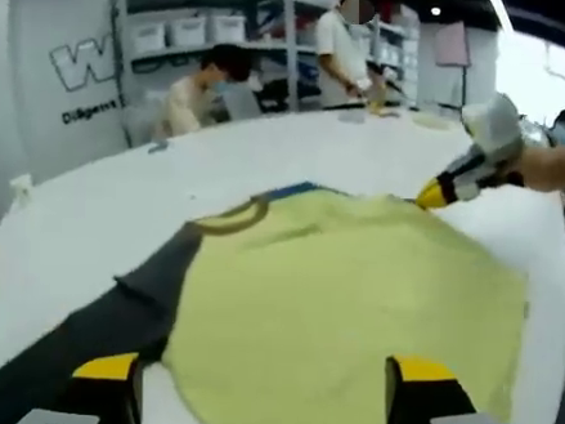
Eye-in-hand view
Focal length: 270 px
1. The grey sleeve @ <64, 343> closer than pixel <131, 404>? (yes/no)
No.
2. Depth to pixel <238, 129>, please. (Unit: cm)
99.5 cm.
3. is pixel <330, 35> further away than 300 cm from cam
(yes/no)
No.
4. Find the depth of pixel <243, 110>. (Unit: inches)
84.1 in.
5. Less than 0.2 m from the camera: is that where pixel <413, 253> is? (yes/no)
No.
